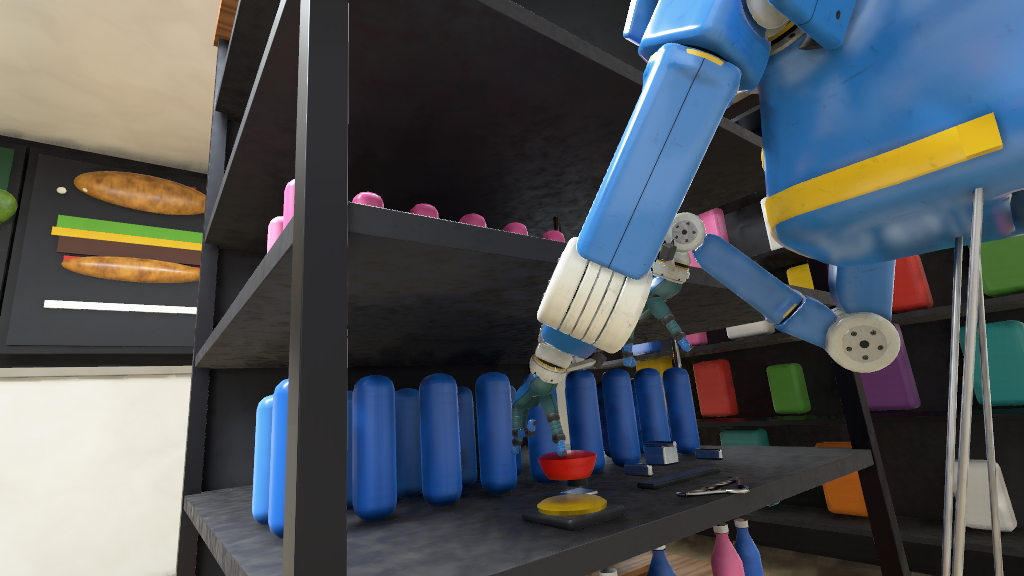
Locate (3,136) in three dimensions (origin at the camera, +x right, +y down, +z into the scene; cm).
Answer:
(-361.7, -107.8, 342.3)

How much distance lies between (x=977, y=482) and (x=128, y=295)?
517.9cm

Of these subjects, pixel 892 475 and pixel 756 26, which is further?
pixel 892 475

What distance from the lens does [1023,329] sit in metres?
2.18

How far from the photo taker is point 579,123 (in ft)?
3.91

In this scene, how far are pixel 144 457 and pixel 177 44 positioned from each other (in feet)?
9.20

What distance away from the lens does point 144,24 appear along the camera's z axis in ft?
8.53

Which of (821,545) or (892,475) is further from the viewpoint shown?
(821,545)

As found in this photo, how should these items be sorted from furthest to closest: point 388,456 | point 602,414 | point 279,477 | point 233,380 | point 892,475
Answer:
1. point 892,475
2. point 233,380
3. point 602,414
4. point 388,456
5. point 279,477

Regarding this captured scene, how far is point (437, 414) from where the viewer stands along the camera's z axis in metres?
1.03

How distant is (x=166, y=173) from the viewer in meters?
3.84

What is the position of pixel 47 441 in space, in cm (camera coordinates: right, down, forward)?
(-307.8, 101.7, 318.8)

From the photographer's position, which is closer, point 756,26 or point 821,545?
point 756,26

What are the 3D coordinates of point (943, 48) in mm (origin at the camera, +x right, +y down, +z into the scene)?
(347, -192, 387)

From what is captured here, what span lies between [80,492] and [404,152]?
369.3cm

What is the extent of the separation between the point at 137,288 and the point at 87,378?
2.266ft

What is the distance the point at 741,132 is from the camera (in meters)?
1.33

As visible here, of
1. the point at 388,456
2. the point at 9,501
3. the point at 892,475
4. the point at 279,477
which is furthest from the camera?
the point at 9,501

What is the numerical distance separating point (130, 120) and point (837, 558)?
549.0 centimetres

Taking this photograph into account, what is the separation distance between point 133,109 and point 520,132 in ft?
11.16

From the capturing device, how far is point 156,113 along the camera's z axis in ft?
10.90

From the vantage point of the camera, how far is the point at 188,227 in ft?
12.54

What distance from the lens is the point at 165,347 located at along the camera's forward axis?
3567mm
